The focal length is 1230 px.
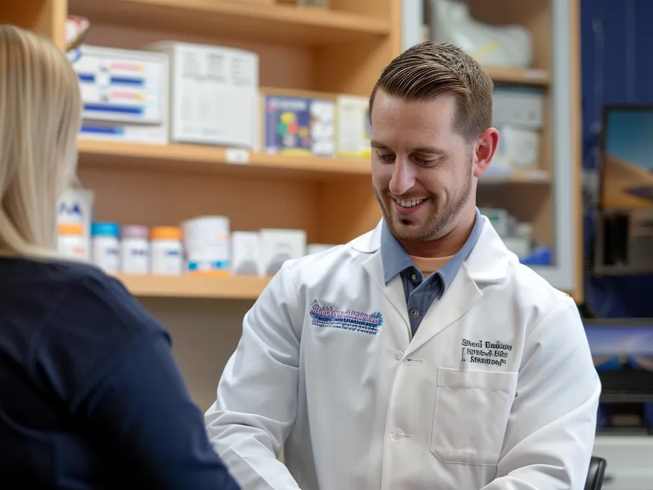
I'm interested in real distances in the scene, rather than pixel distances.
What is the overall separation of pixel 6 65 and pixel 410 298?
2.95ft

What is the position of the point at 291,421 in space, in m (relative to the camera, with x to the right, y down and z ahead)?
(-0.06, 0.28, 1.94)

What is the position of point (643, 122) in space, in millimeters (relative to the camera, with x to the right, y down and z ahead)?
(1061, -409, 4116)

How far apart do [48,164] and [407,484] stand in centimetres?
85

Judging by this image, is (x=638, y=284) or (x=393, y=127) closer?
(x=393, y=127)

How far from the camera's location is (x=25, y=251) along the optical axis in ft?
3.79

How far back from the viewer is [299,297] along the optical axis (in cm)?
201

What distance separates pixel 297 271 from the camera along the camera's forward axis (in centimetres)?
205

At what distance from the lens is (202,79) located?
11.1ft

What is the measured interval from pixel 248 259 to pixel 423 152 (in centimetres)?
165

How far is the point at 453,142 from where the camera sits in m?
1.89

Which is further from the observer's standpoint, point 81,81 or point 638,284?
point 638,284

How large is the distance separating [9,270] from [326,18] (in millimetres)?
2577

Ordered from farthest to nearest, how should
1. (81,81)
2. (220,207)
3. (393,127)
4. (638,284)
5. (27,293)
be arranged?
(638,284) → (220,207) → (81,81) → (393,127) → (27,293)

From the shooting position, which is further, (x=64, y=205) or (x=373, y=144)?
(x=64, y=205)

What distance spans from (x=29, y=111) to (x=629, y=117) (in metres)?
3.24

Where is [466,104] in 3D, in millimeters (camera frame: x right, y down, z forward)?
(217, -217, 1904)

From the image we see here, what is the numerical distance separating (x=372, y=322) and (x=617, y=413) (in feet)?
7.24

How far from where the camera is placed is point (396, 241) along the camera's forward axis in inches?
77.7

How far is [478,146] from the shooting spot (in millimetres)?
1962

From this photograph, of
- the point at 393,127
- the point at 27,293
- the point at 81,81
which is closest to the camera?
the point at 27,293

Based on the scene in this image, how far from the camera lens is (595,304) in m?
4.47

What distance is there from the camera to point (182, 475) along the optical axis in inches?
44.8
